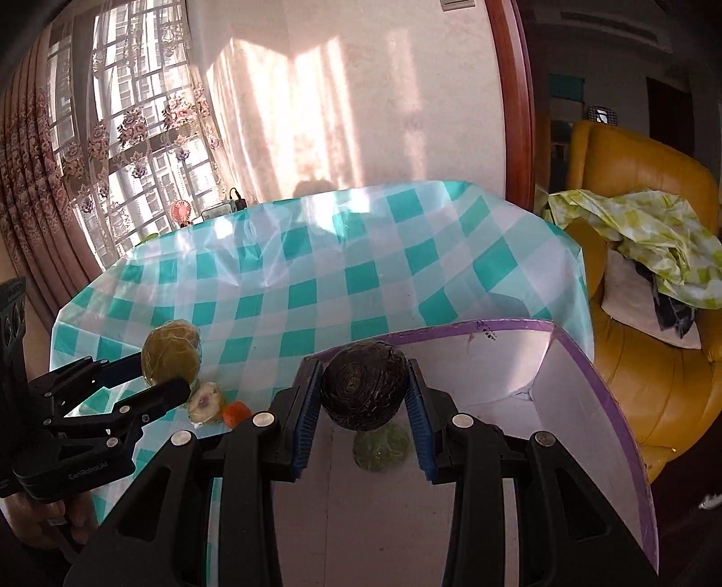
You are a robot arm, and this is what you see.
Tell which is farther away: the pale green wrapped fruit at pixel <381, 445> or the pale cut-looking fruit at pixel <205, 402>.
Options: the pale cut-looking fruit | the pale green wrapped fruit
the pale cut-looking fruit
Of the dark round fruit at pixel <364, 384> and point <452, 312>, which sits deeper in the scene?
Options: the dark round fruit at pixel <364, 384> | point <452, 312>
point <452, 312>
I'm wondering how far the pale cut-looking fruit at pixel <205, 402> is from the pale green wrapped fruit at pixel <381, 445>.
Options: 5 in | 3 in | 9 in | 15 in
9 in
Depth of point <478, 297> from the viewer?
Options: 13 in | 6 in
13 in
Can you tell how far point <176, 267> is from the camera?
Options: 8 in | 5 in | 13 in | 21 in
21 in
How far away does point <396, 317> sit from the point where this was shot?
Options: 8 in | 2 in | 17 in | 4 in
17 in
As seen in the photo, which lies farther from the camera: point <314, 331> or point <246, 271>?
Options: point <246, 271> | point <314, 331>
point <246, 271>
